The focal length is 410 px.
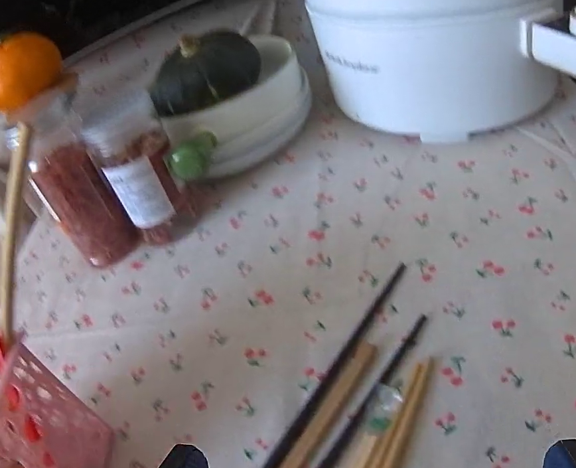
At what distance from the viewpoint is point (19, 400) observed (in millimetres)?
216

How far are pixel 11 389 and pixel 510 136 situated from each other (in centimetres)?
40.3

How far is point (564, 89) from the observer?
416 mm

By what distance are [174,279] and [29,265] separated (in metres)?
0.196

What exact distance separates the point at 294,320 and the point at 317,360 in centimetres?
3.5

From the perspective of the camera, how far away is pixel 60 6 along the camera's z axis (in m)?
0.476

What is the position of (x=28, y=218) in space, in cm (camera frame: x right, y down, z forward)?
(-34.5, -3.3, 58.6)

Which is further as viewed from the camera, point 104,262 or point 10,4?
point 10,4

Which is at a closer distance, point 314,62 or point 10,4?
point 10,4

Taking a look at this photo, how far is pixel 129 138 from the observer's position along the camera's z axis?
0.345m

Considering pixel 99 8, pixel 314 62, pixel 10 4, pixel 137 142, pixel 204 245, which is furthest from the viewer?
pixel 314 62

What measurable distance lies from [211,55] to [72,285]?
230mm

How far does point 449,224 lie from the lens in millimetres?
330

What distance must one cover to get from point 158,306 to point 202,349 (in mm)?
61

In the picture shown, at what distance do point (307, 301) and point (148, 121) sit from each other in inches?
6.96

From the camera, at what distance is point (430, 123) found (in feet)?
1.257

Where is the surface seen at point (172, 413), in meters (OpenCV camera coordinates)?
(-0.075, 0.107, 0.284)

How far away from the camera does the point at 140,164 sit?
351mm

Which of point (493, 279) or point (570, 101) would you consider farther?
point (570, 101)

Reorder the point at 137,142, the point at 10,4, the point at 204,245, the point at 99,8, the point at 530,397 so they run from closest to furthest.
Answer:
the point at 530,397
the point at 137,142
the point at 204,245
the point at 10,4
the point at 99,8

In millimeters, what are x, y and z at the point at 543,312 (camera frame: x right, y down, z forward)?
(148, 44, 256)

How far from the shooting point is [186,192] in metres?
0.396

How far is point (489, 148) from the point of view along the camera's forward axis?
14.90 inches
